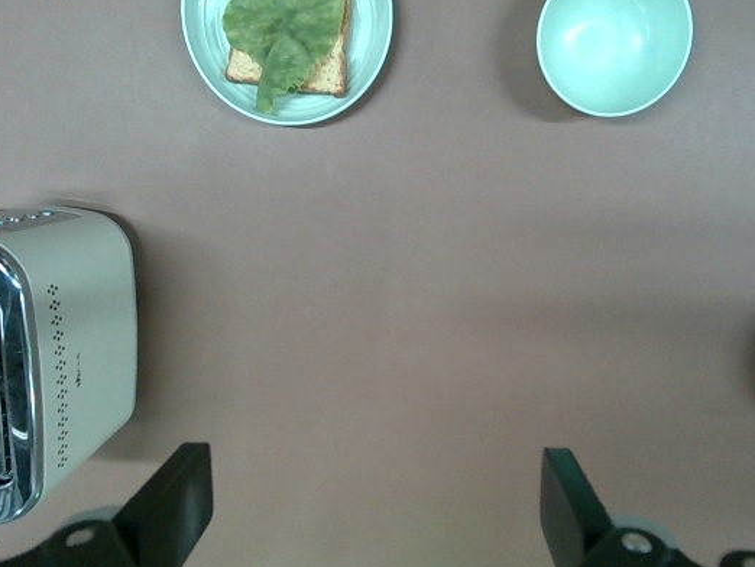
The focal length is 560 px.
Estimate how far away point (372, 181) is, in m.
0.574
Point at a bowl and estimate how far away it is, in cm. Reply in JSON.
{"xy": [615, 29], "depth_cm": 52.4}
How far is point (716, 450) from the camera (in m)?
0.623
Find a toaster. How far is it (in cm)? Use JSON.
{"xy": [39, 278], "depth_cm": 44.4}
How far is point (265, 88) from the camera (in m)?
0.526
